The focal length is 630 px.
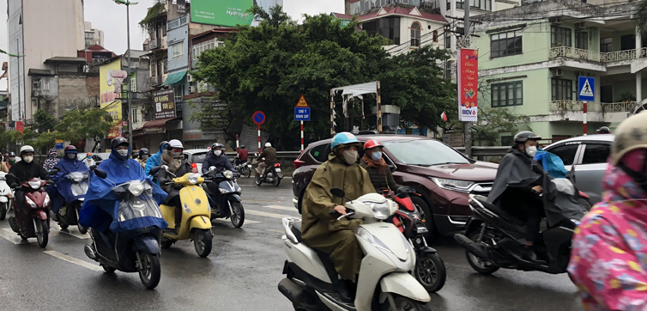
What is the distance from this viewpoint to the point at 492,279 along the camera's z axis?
667cm

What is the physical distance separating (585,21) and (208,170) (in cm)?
2982

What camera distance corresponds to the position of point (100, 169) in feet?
22.7

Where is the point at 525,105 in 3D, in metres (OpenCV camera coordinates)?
(11.39, -2.83, 35.58)

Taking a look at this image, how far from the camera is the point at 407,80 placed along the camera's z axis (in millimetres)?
31948

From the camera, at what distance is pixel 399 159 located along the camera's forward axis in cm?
943

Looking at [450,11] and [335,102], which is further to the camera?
[450,11]

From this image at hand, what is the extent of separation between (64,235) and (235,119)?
29.9 m

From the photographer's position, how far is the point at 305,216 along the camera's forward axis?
193 inches

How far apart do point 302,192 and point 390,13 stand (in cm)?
3812

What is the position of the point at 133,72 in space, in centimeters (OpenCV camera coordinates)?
(-1699, -740, 5585)

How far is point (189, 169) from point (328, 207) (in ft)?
18.1

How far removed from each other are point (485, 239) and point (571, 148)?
4.66 meters

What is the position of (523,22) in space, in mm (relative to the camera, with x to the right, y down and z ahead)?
(11145, -7406, 35336)

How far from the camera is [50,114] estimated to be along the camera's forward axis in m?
74.2

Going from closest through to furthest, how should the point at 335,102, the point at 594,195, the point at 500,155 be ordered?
the point at 594,195 → the point at 500,155 → the point at 335,102

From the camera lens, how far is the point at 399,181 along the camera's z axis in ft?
30.1

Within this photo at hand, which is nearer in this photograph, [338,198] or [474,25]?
[338,198]

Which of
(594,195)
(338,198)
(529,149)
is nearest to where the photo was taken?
(338,198)

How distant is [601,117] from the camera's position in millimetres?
35928

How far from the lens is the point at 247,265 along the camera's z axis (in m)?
7.84

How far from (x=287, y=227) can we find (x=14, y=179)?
276 inches

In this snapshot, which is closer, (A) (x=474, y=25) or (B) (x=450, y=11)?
(A) (x=474, y=25)
